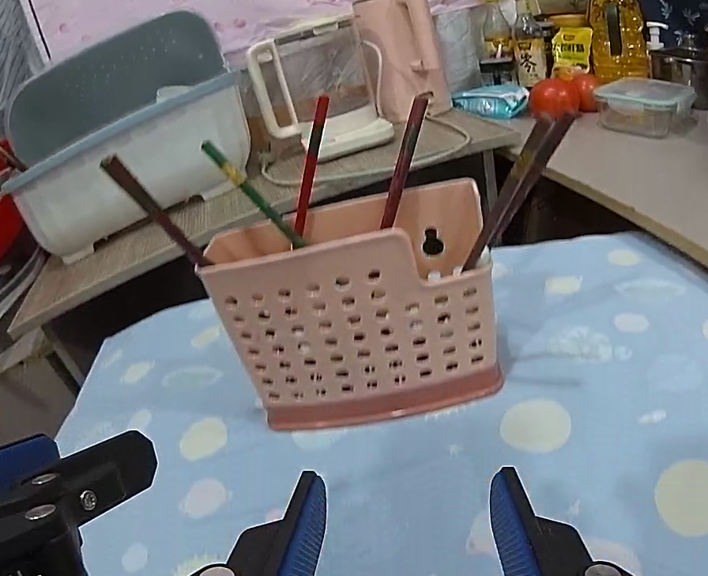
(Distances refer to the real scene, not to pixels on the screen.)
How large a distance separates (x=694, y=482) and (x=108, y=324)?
2.568 ft

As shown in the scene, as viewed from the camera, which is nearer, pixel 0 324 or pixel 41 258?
pixel 0 324

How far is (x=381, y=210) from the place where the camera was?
1.115ft

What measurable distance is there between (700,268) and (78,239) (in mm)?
845

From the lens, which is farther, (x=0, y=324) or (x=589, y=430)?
(x=0, y=324)

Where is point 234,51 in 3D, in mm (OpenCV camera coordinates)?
(-242, -471, 869)

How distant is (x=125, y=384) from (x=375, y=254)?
353mm

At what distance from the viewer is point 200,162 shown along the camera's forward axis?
0.701 m

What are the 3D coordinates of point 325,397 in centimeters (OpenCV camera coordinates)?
(-2.1, 7.9, 35.2)

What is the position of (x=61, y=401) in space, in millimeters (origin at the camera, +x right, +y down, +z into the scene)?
(-515, 173, 727)

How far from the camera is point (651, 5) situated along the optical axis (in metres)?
0.899

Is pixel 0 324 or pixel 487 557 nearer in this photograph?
pixel 487 557

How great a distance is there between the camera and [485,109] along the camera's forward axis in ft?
2.822

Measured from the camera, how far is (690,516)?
8.43 inches

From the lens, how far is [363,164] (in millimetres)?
686

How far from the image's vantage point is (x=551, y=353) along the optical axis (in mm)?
367

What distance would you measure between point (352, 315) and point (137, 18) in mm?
834

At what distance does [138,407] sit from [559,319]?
40.9 centimetres

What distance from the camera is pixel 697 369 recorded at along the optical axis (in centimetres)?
30.6

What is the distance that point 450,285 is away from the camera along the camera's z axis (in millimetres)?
303

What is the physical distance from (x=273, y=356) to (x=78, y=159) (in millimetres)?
512

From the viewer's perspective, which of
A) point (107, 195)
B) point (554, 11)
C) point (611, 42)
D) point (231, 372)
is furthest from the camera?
point (554, 11)

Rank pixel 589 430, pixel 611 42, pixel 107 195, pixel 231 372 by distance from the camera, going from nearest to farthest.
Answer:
pixel 589 430, pixel 231 372, pixel 107 195, pixel 611 42
